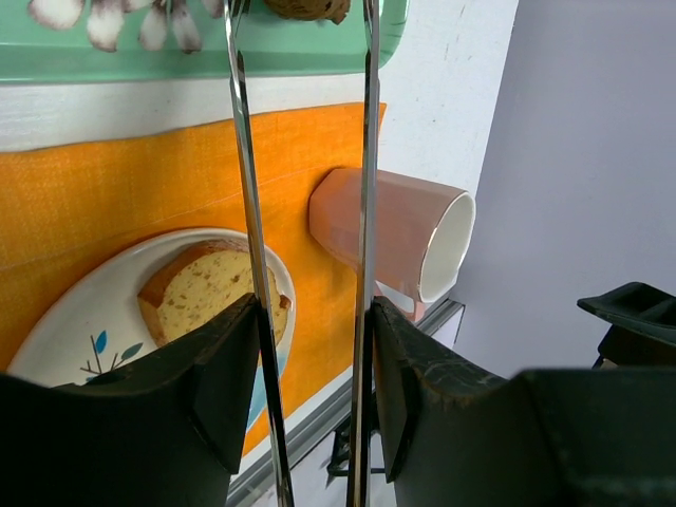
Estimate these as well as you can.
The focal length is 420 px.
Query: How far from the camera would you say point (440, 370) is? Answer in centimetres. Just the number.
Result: 8.0
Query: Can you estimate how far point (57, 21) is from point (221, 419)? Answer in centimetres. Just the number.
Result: 16.8
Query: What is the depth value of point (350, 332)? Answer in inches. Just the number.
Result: 17.8
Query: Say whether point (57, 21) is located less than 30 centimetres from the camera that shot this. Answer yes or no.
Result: yes
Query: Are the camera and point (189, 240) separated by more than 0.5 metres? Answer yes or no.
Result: no
